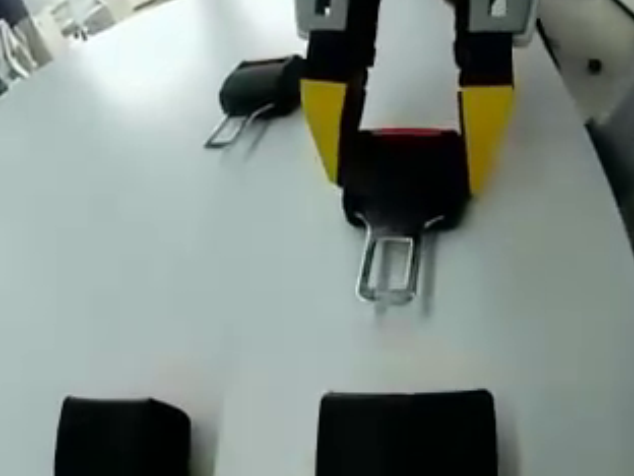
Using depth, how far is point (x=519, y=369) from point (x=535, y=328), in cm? 1.7 cm
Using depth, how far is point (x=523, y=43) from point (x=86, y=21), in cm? 394.6 cm
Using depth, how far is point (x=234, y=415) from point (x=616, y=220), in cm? 17.4 cm
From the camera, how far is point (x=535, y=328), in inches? 5.3 in
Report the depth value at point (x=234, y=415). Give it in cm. 14.5 cm
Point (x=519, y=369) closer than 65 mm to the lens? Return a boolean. False
